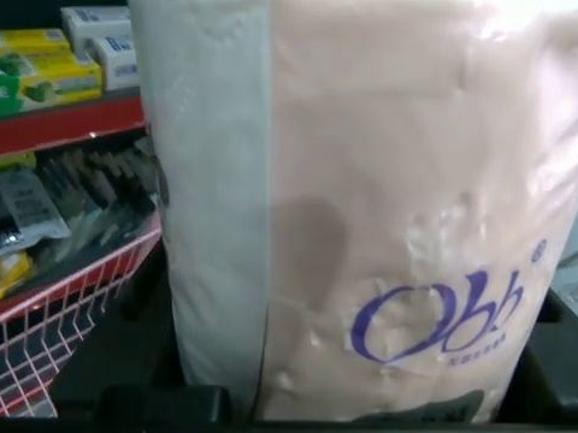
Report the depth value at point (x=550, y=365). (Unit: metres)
0.073 metres.

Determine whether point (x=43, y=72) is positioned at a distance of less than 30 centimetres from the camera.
No.

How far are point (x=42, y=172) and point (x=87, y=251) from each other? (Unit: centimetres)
19.2 centimetres.

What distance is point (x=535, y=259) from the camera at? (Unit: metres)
0.064 metres.

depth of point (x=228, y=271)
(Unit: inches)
2.5 inches.

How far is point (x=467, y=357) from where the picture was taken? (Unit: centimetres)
6.7 centimetres.

